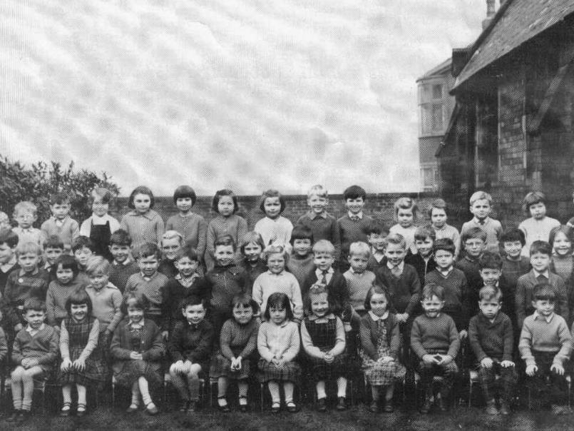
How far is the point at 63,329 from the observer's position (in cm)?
550

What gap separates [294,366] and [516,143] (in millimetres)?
7826

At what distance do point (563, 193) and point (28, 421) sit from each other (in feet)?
27.8

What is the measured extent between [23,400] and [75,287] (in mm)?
1101

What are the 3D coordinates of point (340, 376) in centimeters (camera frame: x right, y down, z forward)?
(48, 145, 543)

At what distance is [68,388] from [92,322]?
1.99 feet

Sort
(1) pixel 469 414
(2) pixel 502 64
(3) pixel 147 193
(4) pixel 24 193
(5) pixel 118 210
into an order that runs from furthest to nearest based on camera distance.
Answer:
(5) pixel 118 210 → (2) pixel 502 64 → (4) pixel 24 193 → (3) pixel 147 193 → (1) pixel 469 414

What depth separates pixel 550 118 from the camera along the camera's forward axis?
10.0 metres

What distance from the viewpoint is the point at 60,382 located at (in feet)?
17.5

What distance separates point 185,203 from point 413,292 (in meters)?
2.71

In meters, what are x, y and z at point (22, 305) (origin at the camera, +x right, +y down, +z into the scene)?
(-2.55, 0.86, 5.83)

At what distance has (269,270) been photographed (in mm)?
5891

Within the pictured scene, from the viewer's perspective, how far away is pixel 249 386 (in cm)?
553

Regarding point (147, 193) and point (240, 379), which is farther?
point (147, 193)

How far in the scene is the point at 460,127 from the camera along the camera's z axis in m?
17.0

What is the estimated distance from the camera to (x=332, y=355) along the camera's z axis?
544 cm

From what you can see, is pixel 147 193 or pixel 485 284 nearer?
pixel 485 284

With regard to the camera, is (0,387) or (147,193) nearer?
(0,387)

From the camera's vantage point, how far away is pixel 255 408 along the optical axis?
17.7 feet

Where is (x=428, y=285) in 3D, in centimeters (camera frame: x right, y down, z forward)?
(131, 64, 556)

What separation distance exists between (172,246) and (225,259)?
0.63 m

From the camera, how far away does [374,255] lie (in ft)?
21.2

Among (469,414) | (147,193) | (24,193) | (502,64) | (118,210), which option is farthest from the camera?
(118,210)
